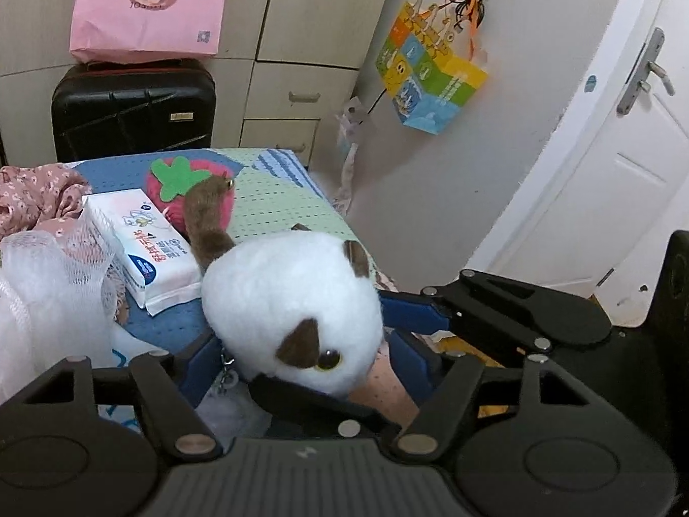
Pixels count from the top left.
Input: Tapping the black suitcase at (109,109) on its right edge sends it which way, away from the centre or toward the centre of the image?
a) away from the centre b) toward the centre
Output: a
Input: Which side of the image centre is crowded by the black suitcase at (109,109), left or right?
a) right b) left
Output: b
